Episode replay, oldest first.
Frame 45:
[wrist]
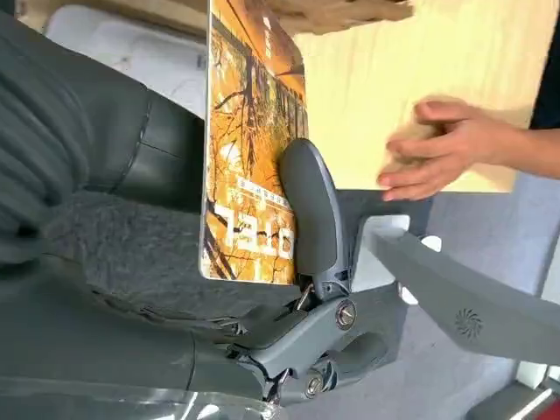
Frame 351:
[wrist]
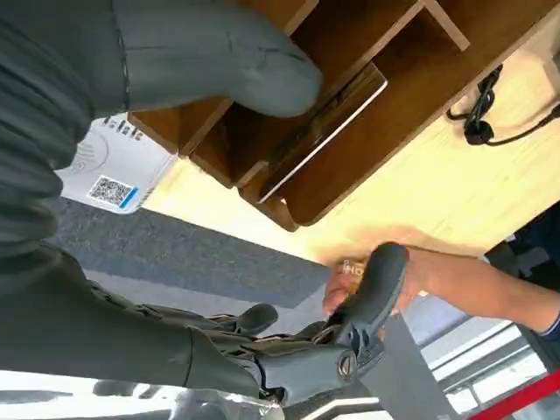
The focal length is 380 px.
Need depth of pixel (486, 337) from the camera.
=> 3.199 metres
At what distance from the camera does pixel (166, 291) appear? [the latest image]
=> 1.822 metres
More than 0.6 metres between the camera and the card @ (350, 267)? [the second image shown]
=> nope
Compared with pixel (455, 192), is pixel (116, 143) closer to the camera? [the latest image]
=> yep
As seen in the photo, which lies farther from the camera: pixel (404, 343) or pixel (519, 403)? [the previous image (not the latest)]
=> pixel (519, 403)
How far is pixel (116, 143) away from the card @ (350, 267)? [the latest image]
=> 0.299 metres
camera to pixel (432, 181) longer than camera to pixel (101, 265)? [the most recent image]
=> nope
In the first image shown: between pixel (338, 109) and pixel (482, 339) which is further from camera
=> pixel (482, 339)
